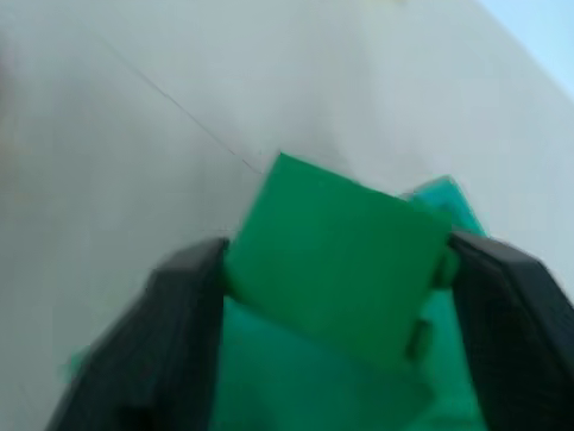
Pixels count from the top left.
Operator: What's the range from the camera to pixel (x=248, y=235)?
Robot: 9.4 centimetres
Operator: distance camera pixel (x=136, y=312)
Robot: 7.0 centimetres
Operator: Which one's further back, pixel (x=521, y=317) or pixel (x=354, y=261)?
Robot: pixel (x=354, y=261)
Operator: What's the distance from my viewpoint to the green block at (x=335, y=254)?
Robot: 9.1 centimetres
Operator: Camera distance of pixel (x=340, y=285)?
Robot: 9.0 centimetres
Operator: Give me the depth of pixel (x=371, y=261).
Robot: 8.9 centimetres
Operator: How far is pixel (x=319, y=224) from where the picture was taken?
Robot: 9.2 centimetres
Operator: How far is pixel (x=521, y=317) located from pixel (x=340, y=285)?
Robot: 3.3 centimetres
